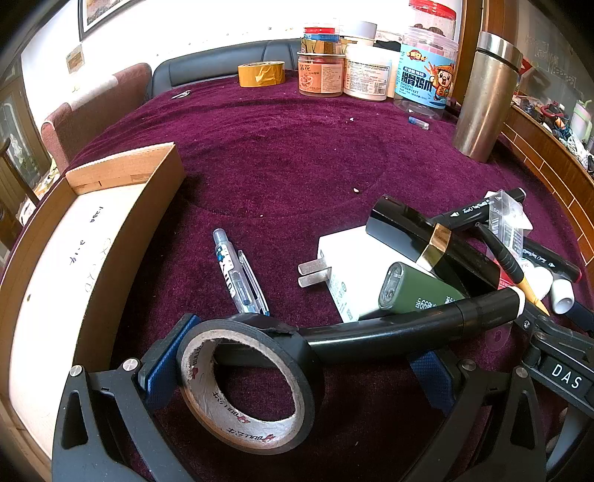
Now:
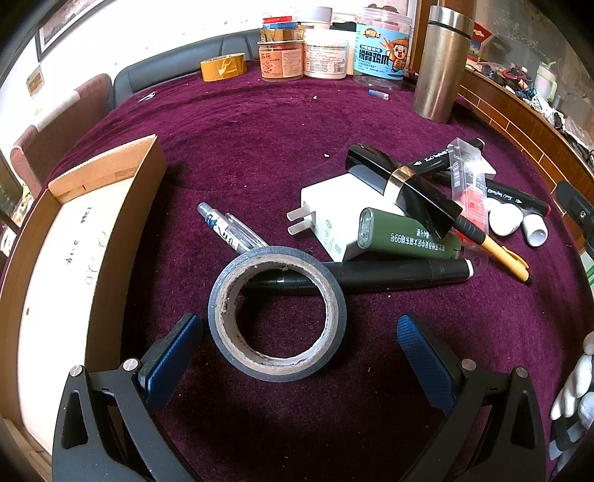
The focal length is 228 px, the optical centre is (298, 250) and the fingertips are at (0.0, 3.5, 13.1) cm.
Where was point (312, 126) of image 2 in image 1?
[345, 153]
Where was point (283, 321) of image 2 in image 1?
[276, 381]
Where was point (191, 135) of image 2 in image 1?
[215, 145]
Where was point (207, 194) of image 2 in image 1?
[219, 219]
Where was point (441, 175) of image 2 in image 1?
[477, 227]
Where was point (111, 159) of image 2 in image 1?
[128, 160]
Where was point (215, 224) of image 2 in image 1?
[221, 260]
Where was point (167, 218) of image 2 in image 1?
[174, 238]
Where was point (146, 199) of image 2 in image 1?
[156, 211]
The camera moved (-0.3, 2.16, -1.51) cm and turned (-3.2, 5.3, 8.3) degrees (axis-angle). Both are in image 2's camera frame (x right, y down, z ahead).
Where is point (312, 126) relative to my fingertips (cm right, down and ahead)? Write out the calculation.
Match in image 1: (345, 153)
Lens distortion: too large to triangulate
Depth by eye ≈ 21.9 cm
Right of the camera ≈ 1.5 cm
Down from the camera ≈ -13.3 cm
Offset = (right, down, depth) − fingertips = (1.5, -13.3, 21.9) − (0.0, 3.5, 13.1) = (1.5, -16.8, 8.8) cm
Between the fingers? no
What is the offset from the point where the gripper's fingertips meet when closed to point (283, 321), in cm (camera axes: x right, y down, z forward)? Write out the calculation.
Match in image 1: (276, 381)
Lens distortion: too large to triangulate
Depth by eye ≈ 11.2 cm
Right of the camera = (x − centre x) × depth / focal length = (283 − 298) × 11.2 / 228 = -0.7 cm
Down from the camera = (y − centre y) × depth / focal length = (321 − 250) × 11.2 / 228 = 3.5 cm
Offset = (right, down, depth) − fingertips = (-0.7, 3.5, 11.2) − (0.0, 3.5, 13.1) = (-0.7, 0.0, -1.9) cm
Between the fingers? yes
